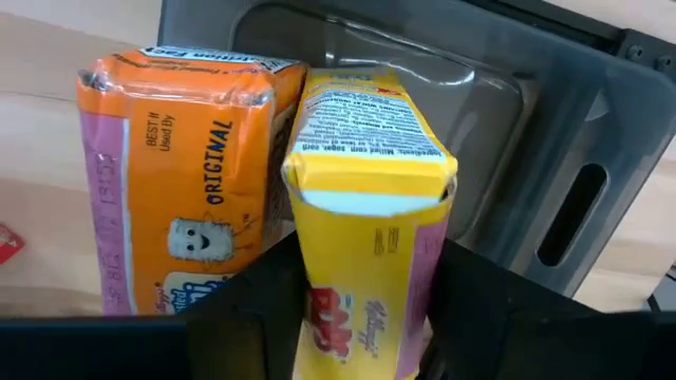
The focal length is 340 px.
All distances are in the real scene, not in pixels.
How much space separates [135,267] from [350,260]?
0.054 metres

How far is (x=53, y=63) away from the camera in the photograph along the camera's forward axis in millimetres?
172

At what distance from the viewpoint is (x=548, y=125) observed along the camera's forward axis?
7.99 inches

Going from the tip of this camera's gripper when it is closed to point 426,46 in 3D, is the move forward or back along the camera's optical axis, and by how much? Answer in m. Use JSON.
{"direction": "forward", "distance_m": 0.082}

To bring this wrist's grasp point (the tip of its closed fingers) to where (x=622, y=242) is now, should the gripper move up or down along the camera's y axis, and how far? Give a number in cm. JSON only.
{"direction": "down", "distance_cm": 2.5}

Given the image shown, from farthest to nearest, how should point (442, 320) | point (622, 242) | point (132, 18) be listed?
point (622, 242) > point (132, 18) > point (442, 320)

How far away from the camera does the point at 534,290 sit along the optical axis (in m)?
0.066

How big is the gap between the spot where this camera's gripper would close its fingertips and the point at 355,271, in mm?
34

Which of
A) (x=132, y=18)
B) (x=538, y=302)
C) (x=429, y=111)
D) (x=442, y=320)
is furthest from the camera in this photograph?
(x=429, y=111)

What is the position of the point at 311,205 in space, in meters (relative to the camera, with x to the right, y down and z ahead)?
(-0.005, 0.004, 0.070)

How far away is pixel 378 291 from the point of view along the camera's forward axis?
7.9 cm

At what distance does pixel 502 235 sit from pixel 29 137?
0.937 feet

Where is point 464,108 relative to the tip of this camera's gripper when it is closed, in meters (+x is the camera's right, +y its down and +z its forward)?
(0.067, -0.067, 0.100)

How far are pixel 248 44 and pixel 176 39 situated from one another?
0.036 m

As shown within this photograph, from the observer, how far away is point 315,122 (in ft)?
0.278

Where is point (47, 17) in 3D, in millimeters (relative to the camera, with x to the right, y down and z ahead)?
(-140, -82, 164)

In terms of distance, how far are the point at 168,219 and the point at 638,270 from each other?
364mm

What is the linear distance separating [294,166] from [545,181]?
7.68 inches

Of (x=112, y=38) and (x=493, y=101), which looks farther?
(x=493, y=101)

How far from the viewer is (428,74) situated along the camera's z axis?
0.653ft

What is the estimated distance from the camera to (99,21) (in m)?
0.168

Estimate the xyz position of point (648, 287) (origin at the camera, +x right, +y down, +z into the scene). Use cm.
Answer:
(27.0, 8.7, 29.5)

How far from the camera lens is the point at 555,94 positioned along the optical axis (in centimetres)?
19.8

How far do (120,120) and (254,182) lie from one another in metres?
0.031

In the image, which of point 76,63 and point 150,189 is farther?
point 76,63

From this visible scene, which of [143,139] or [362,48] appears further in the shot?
[362,48]

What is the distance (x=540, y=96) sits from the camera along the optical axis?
0.203m
